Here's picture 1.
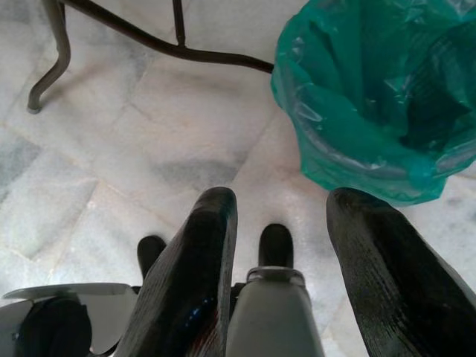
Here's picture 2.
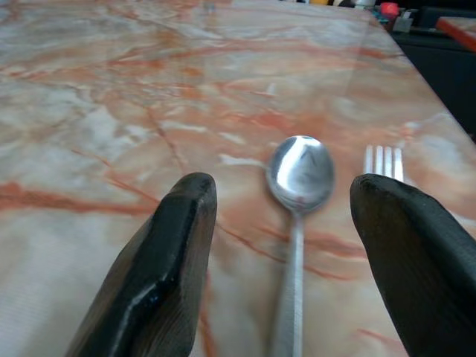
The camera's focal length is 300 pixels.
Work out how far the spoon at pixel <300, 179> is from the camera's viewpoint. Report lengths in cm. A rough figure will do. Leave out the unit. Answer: 17
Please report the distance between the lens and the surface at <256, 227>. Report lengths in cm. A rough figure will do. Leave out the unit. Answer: 15
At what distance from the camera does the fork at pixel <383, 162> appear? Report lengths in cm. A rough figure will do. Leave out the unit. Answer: 20
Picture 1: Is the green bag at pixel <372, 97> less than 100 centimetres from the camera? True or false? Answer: True
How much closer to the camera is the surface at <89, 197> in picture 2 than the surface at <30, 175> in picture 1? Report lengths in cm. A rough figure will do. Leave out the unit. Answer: 56
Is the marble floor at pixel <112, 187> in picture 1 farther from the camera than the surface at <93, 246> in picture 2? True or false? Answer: True
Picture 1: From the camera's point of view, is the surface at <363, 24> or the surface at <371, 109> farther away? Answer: surface at <371, 109>
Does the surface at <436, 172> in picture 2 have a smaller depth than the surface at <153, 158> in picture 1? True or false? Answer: True
